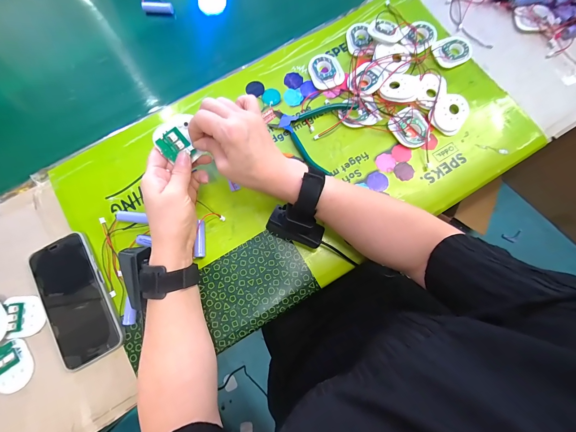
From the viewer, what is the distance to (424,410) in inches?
7.10

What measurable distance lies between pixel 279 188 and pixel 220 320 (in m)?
0.19

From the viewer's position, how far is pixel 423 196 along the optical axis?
14.51 inches

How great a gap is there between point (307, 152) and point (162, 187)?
19.8 cm

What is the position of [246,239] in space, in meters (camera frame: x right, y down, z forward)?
(-0.057, 0.033, 0.360)

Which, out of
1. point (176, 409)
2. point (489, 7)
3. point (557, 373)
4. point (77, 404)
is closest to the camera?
point (557, 373)

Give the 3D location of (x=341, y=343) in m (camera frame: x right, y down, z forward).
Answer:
(0.069, 0.165, 0.341)

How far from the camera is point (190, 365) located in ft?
0.92

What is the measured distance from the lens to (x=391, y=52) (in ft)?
1.33

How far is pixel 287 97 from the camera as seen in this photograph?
1.323 ft

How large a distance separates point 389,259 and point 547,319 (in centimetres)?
14.4

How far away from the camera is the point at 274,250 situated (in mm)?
355

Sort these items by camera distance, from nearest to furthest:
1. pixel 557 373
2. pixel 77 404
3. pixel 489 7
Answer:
pixel 557 373
pixel 77 404
pixel 489 7

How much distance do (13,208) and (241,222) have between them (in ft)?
1.05

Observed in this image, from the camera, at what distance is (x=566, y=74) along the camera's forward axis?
1.323ft

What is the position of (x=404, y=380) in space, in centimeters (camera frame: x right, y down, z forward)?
(9.1, 12.9, 20.6)

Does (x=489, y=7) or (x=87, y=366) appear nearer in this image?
(x=87, y=366)

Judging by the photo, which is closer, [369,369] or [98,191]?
[369,369]

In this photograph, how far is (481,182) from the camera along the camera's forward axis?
382 mm

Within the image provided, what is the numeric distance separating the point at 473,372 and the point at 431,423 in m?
0.05

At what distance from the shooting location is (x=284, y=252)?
35.3 cm

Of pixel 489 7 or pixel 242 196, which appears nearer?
pixel 242 196
